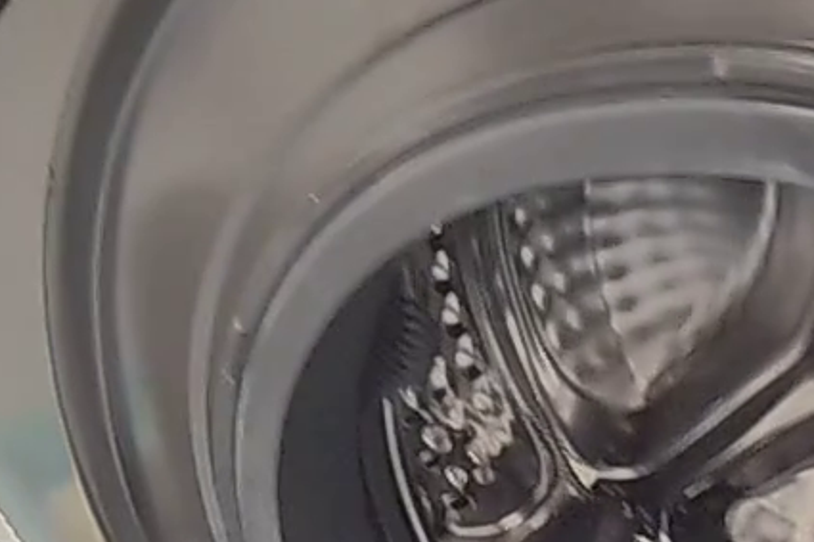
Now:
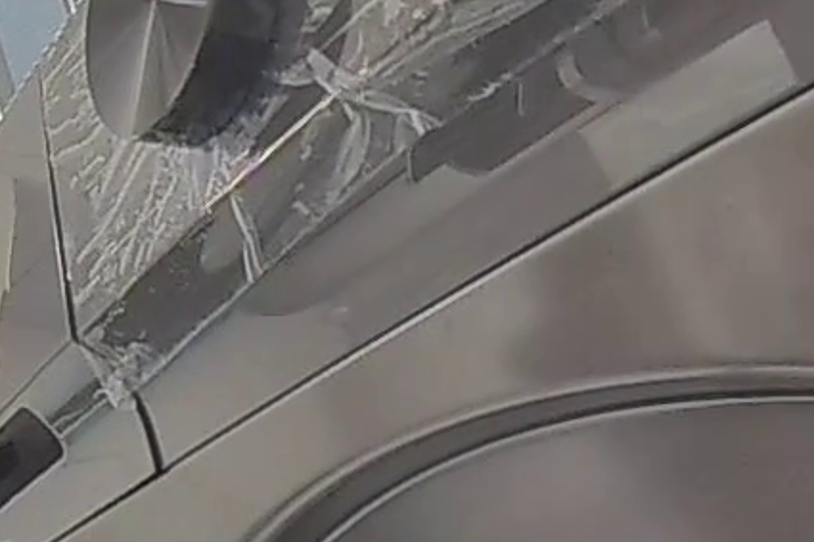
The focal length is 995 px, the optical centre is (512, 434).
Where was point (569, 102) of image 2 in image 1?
out of view
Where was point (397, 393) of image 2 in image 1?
out of view
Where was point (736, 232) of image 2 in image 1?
out of view
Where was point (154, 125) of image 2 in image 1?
out of view
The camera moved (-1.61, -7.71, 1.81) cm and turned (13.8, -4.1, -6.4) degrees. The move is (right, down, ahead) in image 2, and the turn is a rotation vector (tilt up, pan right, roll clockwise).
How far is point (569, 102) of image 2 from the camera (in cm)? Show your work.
In image 1: out of view, so can't triangulate
Depth ≈ 14.9 cm
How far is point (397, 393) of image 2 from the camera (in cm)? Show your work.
In image 1: out of view, so can't triangulate
Depth ≈ 19.0 cm
